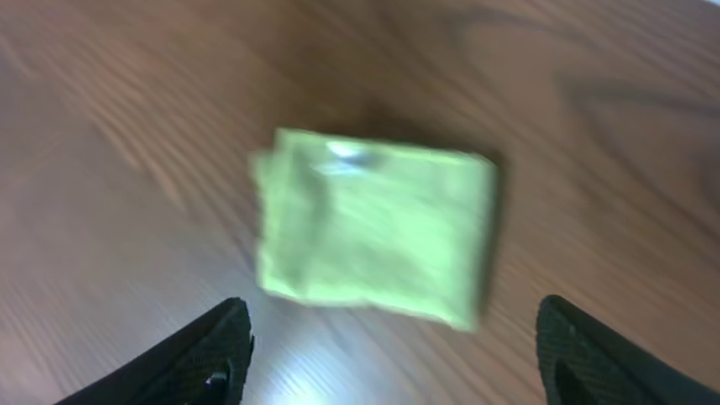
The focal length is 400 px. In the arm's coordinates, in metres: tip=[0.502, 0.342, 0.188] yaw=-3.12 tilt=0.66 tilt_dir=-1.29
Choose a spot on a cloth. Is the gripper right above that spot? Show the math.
Cloth: pixel (376, 206)
Going straight down, the gripper lands at: (438, 290)
Gap right in the image ≈ -0.038 m
Gap up in the image ≈ 0.051 m
Image right, in the arm's axes = (cos(yaw), sin(yaw)) = (cos(-3.12), sin(-3.12)) = (-1.000, -0.022)
Image up, in the arm's axes = (-sin(yaw), cos(yaw)) = (0.022, -1.000)
Move = gap right · image right + gap up · image up = -0.038 · (-1.000, -0.022) + 0.051 · (0.022, -1.000) = (0.039, -0.050) m
Goal = tip + move = (0.502, 0.342) + (0.039, -0.050) = (0.541, 0.292) m
Distance to move = √(0.039² + (-0.050)²) = 0.063 m
Lined up (within 0.02 m)? 0.063 ≥ 0.02, so no
